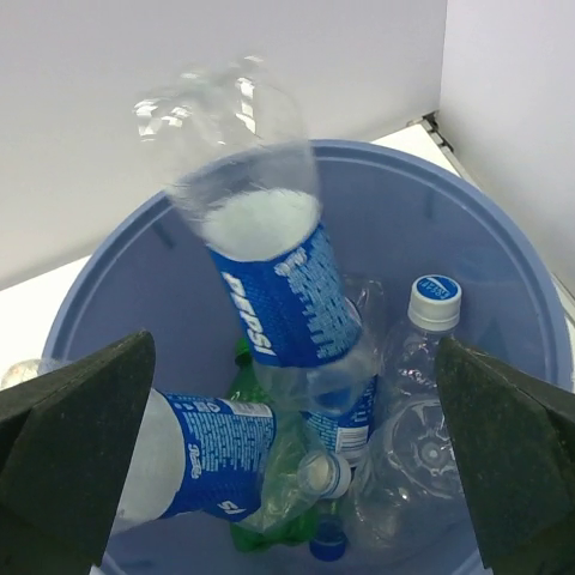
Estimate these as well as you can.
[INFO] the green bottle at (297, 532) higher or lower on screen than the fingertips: lower
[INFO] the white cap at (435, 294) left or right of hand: right
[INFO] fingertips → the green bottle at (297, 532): 211 mm
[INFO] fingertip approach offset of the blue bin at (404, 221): 129 mm
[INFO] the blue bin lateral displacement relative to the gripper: 63 mm to the right
